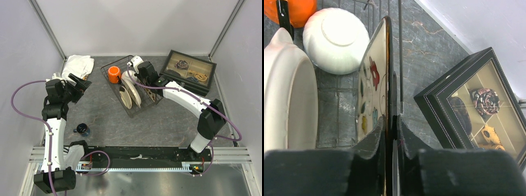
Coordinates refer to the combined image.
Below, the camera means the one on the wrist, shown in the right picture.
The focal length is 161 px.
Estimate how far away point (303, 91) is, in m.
0.19
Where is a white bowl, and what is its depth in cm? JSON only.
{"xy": [338, 38], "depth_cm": 24.5}
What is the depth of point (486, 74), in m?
0.41
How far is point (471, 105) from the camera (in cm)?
38.6
